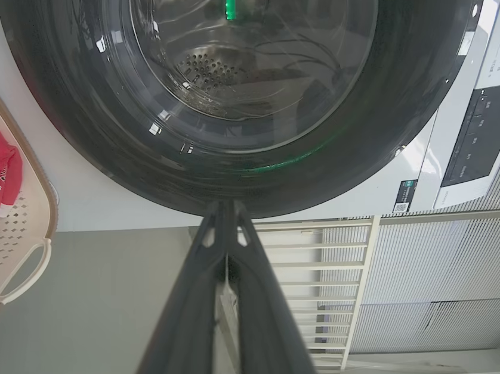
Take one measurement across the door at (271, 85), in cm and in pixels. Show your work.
Physical size ≈ 45.3 cm
Opposite edges: (29, 85), (451, 85)
Apparent size = 451 − 29 = 422 px
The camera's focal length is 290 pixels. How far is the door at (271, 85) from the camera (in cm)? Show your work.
Depth = focal length × physical size / apparent size = 290 × 45.3 / 422 = 31.1 cm
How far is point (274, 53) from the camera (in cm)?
35.9
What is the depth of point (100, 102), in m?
0.339
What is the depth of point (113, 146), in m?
0.361
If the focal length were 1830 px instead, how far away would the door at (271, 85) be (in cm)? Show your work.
Depth = focal length × physical size / apparent size = 1830 × 45.3 / 422 = 196.4 cm
